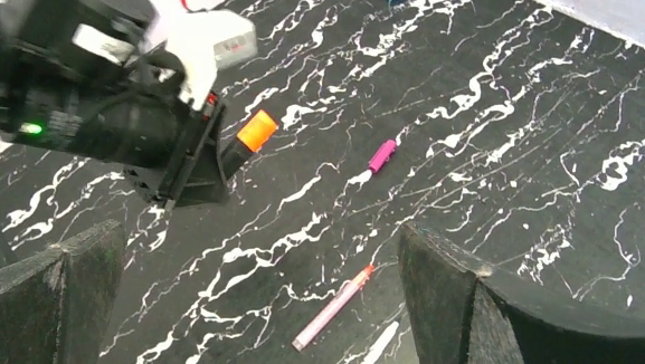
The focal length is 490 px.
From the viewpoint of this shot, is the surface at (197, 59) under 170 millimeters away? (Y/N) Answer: N
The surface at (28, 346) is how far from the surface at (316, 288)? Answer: approximately 396 millimeters
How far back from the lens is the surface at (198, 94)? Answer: approximately 343 millimeters
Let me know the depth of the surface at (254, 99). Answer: approximately 617 millimeters
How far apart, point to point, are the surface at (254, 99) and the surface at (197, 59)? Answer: approximately 281 millimeters
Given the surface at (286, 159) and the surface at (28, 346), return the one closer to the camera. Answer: the surface at (28, 346)
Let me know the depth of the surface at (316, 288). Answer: approximately 474 millimeters
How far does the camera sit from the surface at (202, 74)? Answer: approximately 340 millimeters
